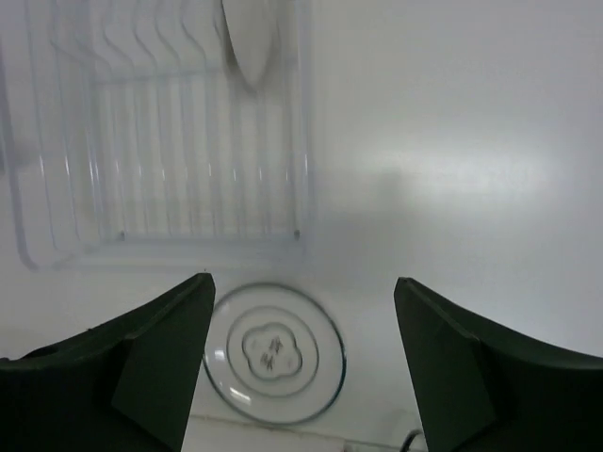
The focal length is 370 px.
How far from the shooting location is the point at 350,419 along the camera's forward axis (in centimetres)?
45.2

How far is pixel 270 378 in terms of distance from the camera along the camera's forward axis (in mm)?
463

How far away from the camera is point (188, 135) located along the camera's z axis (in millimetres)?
441

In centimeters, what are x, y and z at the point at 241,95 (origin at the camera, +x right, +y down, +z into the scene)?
(-7.6, -15.4, 42.2)

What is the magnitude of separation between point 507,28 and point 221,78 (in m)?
0.302

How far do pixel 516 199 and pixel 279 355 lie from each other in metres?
0.322

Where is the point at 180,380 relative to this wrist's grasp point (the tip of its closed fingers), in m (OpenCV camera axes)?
(-0.036, 0.024, -0.037)

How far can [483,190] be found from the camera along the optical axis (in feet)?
1.265

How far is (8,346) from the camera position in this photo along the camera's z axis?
0.543 m

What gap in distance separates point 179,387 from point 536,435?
0.302ft

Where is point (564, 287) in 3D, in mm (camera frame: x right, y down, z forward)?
(268, 60, 384)

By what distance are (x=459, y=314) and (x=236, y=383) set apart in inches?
17.17

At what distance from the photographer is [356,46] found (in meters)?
0.390

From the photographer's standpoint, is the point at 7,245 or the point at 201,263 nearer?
the point at 201,263

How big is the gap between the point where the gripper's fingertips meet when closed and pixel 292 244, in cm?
28.6

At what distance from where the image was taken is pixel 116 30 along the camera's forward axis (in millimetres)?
440

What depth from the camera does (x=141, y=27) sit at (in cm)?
43.4

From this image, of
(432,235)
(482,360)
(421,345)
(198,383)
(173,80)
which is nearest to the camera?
(482,360)

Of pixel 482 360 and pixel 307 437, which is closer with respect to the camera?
pixel 482 360

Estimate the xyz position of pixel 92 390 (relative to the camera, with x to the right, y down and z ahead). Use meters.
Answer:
(-0.039, 0.029, 0.066)

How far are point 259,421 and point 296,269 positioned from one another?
21.2cm

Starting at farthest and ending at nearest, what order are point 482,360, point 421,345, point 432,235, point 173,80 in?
point 173,80
point 432,235
point 421,345
point 482,360

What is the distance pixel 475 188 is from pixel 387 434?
307 millimetres

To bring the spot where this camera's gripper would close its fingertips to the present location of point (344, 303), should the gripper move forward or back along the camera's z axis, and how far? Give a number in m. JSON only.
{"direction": "forward", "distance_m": 0.283}

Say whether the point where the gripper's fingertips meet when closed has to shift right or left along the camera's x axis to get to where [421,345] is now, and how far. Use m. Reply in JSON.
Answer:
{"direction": "right", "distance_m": 0.039}

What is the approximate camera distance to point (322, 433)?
46.2 cm

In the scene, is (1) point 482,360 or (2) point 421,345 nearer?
(1) point 482,360
